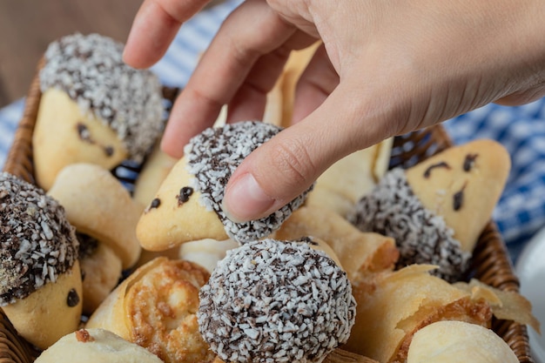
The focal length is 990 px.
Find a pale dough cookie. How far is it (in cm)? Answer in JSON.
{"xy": [206, 191], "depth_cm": 33.9}
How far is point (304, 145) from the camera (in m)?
0.31
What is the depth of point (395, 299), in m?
0.35
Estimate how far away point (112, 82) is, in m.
0.44
